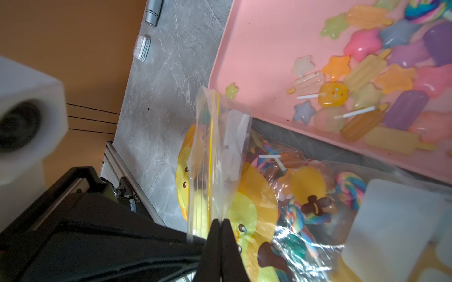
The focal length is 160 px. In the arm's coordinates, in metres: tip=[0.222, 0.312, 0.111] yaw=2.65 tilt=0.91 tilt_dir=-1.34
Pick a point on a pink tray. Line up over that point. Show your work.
Pink tray: at (272, 30)
Spot straight below the gripper: (266, 208)
Error right in the picture ≈ 0.001 m
Error up in the picture ≈ 0.188 m
Picture right, in the arm's axes = (cos(yaw), sin(yaw)) = (cos(2.65), sin(2.65)) = (-0.882, 0.472)
Picture up, in the arm's axes = (-sin(yaw), cos(yaw)) = (-0.472, -0.882)
Move = error right * picture right + error up * picture up = 0.001 * (-0.882, 0.472) + 0.188 * (-0.472, -0.882) = (-0.090, -0.165) m
New position = tip + move = (0.222, 0.312) + (-0.090, -0.165) = (0.132, 0.147) m
Length of the move = sqrt((-0.090)^2 + (-0.165)^2) = 0.188 m
Already lined up (within 0.02 m)? 0.188 >= 0.02, so no
